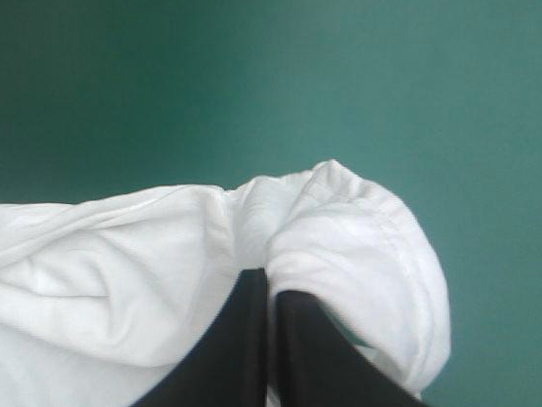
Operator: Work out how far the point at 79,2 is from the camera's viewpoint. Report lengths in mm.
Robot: roughly 310 millimeters
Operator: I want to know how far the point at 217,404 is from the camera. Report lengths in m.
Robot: roughly 0.067 meters
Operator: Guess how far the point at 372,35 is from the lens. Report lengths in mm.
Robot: roughly 293 millimeters
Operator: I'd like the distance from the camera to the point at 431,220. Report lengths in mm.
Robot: roughly 270 millimeters
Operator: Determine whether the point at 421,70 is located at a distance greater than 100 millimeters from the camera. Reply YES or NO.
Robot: YES
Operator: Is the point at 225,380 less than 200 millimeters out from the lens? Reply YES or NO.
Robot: YES
